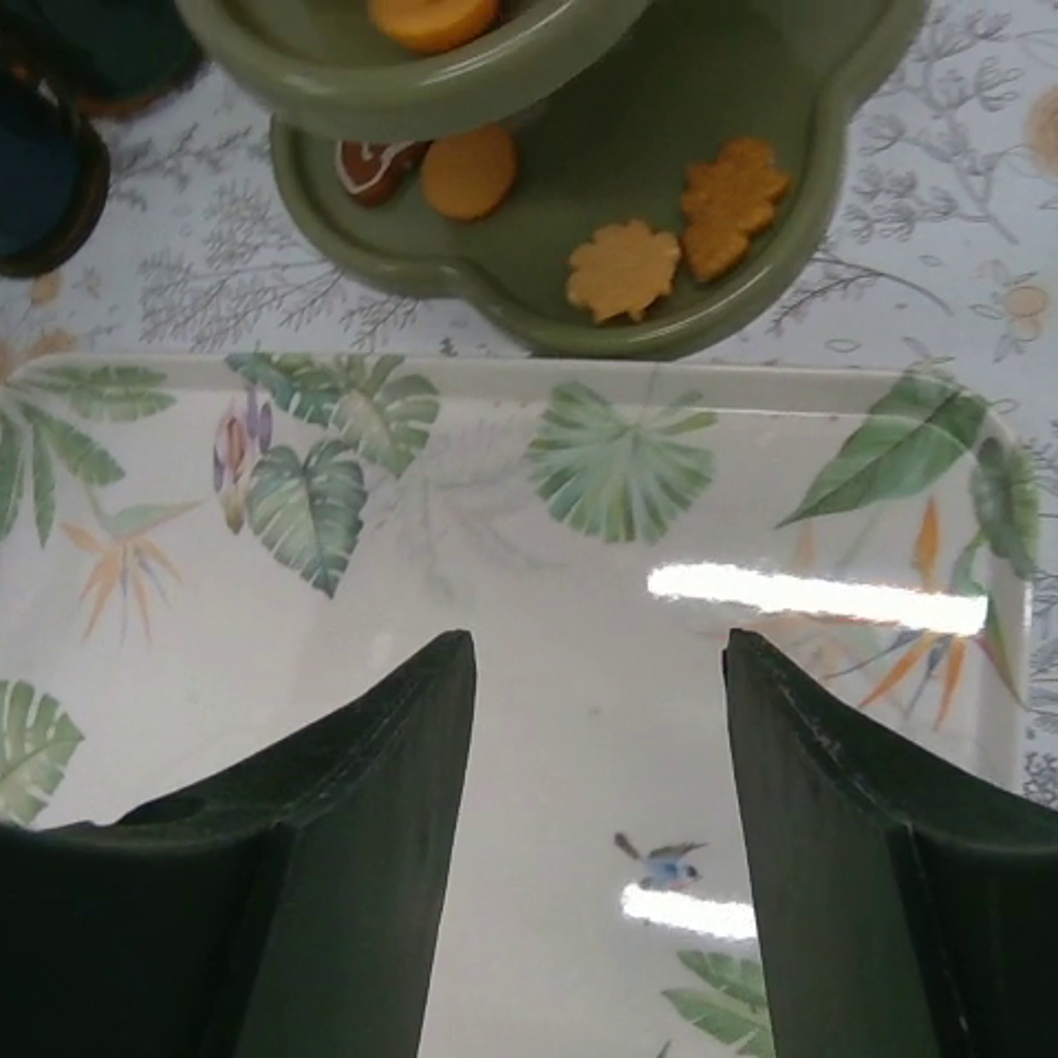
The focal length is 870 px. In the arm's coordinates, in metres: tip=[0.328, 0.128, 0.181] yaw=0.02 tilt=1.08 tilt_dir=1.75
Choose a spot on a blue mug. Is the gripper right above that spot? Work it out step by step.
Blue mug: at (5, 175)
Going straight down, the gripper lands at: (734, 676)
Error right in the picture ≈ -0.312 m
Error up in the picture ≈ 0.219 m
Picture right, in the arm's axes = (cos(yaw), sin(yaw)) = (cos(0.02), sin(0.02)) = (1.000, 0.020)
Picture up, in the arm's axes = (-sin(yaw), cos(yaw)) = (-0.020, 1.000)
Move = error right × picture right + error up × picture up = -0.312 × (1.000, 0.020) + 0.219 × (-0.020, 1.000) = (-0.316, 0.213) m
Goal = tip + move = (0.328, 0.128) + (-0.316, 0.213) = (0.012, 0.341) m
Distance to move = √((-0.316)² + 0.213²) = 0.381 m
Lined up (within 0.02 m)? 0.381 ≥ 0.02, so no
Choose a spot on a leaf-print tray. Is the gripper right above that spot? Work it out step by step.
Leaf-print tray: at (206, 549)
Going straight down, the gripper lands at: (734, 676)
Error right in the picture ≈ -0.222 m
Error up in the picture ≈ 0.053 m
Picture right, in the arm's axes = (cos(yaw), sin(yaw)) = (cos(0.02), sin(0.02)) = (1.000, 0.020)
Picture up, in the arm's axes = (-sin(yaw), cos(yaw)) = (-0.020, 1.000)
Move = error right × picture right + error up × picture up = -0.222 × (1.000, 0.020) + 0.053 × (-0.020, 1.000) = (-0.223, 0.049) m
Goal = tip + move = (0.328, 0.128) + (-0.223, 0.049) = (0.105, 0.177) m
Distance to move = √((-0.223)² + 0.049²) = 0.228 m
Lined up (within 0.02 m)? 0.228 ≥ 0.02, so no
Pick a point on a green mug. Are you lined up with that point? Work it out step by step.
Green mug: at (117, 54)
Going straight down, the gripper lands at: (734, 676)
Error right in the picture ≈ -0.270 m
Error up in the picture ≈ 0.280 m
Picture right, in the arm's axes = (cos(yaw), sin(yaw)) = (cos(0.02), sin(0.02)) = (1.000, 0.020)
Picture up, in the arm's axes = (-sin(yaw), cos(yaw)) = (-0.020, 1.000)
Move = error right × picture right + error up × picture up = -0.270 × (1.000, 0.020) + 0.280 × (-0.020, 1.000) = (-0.276, 0.275) m
Goal = tip + move = (0.328, 0.128) + (-0.276, 0.275) = (0.052, 0.403) m
Distance to move = √((-0.276)² + 0.275²) = 0.390 m
Lined up (within 0.02 m)? 0.390 ≥ 0.02, so no
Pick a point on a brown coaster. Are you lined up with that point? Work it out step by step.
Brown coaster: at (45, 258)
Going straight down, the gripper lands at: (734, 676)
Error right in the picture ≈ -0.329 m
Error up in the picture ≈ 0.201 m
Picture right, in the arm's axes = (cos(yaw), sin(yaw)) = (cos(0.02), sin(0.02)) = (1.000, 0.020)
Picture up, in the arm's axes = (-sin(yaw), cos(yaw)) = (-0.020, 1.000)
Move = error right × picture right + error up × picture up = -0.329 × (1.000, 0.020) + 0.201 × (-0.020, 1.000) = (-0.333, 0.194) m
Goal = tip + move = (0.328, 0.128) + (-0.333, 0.194) = (-0.005, 0.322) m
Distance to move = √((-0.333)² + 0.194²) = 0.385 m
Lined up (within 0.02 m)? 0.385 ≥ 0.02, so no
